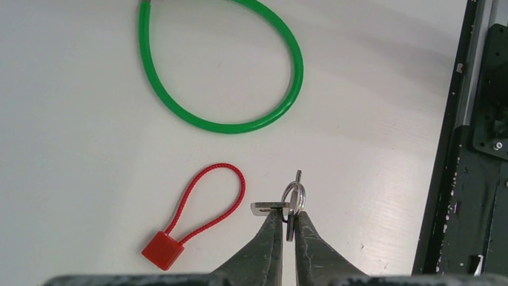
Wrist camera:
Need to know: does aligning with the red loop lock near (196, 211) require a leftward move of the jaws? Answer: Yes.
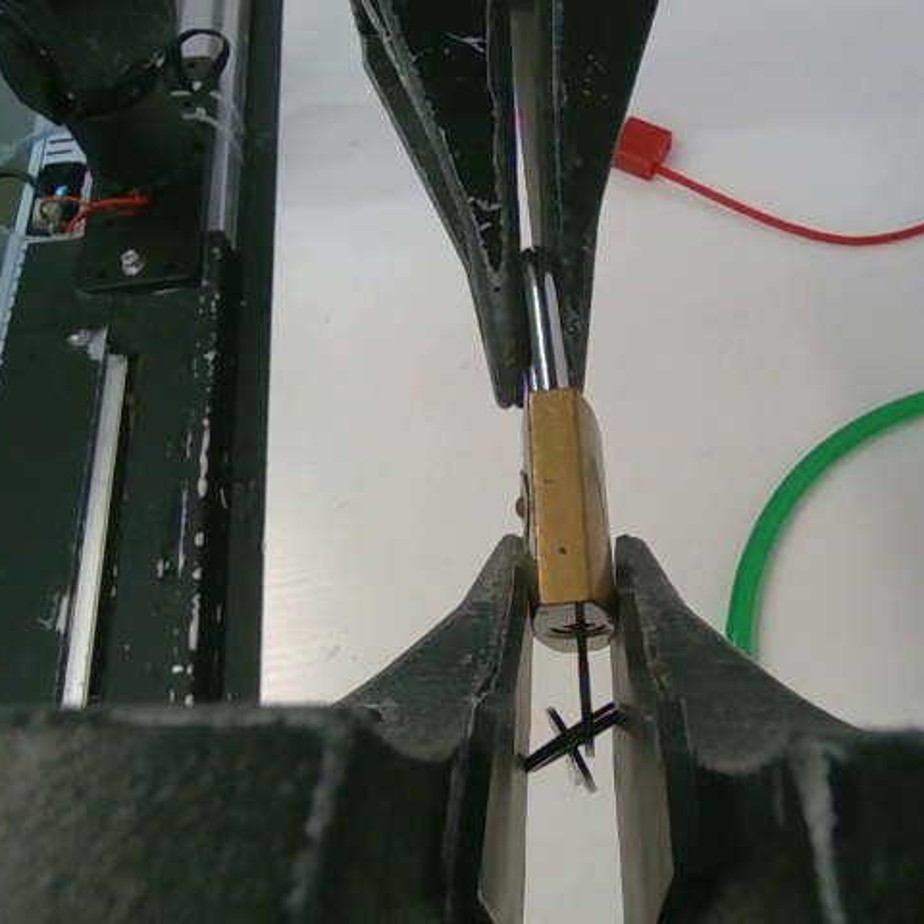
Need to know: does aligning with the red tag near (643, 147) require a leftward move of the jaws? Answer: No.
